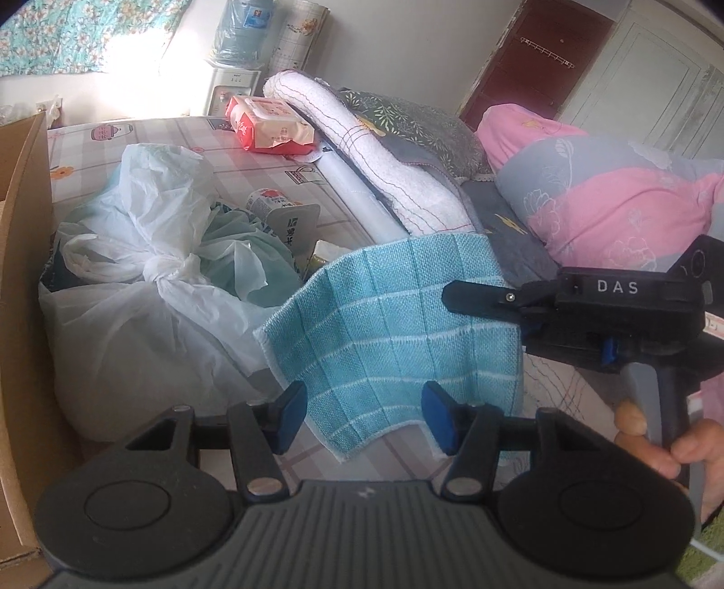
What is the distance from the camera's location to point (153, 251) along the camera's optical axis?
162 mm

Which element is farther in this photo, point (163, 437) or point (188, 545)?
point (163, 437)

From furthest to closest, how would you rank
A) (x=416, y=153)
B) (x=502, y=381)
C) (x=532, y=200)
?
(x=532, y=200) → (x=416, y=153) → (x=502, y=381)

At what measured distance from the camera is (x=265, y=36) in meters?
1.22

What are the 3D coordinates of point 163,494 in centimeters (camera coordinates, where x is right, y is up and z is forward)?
(-4.0, -3.7, 5.1)

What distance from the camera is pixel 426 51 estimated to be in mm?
1902

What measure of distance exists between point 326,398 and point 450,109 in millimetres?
3034

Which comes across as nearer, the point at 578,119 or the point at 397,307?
the point at 397,307

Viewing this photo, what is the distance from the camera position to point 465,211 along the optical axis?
0.43 meters

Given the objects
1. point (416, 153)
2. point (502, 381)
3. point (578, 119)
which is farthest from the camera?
point (578, 119)

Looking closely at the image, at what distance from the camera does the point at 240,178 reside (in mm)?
415

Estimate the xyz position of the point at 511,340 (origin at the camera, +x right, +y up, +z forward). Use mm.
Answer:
(81, -18, 178)

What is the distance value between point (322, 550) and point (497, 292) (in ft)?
0.49

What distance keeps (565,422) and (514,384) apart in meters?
0.11

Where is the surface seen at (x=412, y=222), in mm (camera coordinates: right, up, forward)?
(59, 111, 424)

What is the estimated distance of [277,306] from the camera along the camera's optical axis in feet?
0.64

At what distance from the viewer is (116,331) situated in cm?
14.3

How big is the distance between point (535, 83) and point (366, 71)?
1.38 meters

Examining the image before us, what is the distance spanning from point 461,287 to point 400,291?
35 mm

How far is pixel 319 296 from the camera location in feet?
0.62

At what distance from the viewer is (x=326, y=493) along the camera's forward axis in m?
0.06

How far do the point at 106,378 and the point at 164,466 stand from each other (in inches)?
4.78
